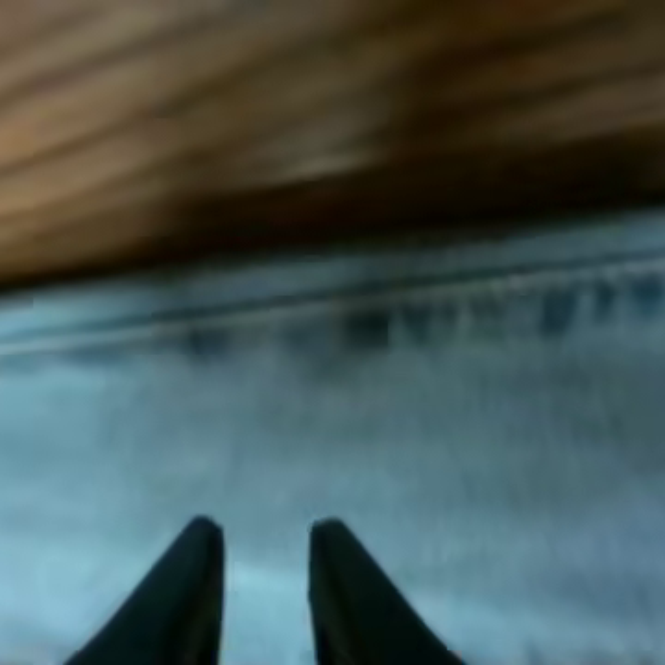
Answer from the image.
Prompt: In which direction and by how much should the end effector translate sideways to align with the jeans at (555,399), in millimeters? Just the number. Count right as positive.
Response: +52

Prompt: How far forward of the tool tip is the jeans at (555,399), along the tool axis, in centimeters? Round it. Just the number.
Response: 2

